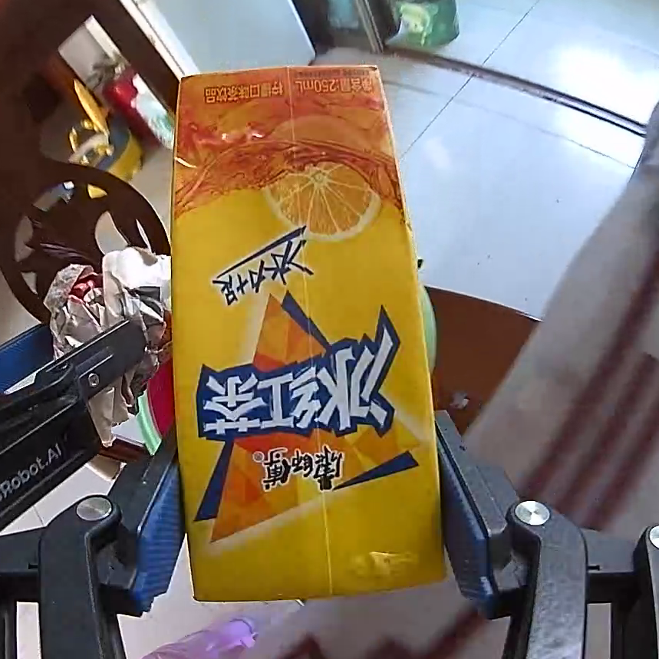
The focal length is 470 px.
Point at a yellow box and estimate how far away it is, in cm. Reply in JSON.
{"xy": [305, 429], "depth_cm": 9.9}
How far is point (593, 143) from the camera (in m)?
1.048
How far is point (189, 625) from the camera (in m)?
0.865
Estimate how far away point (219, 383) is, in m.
0.101
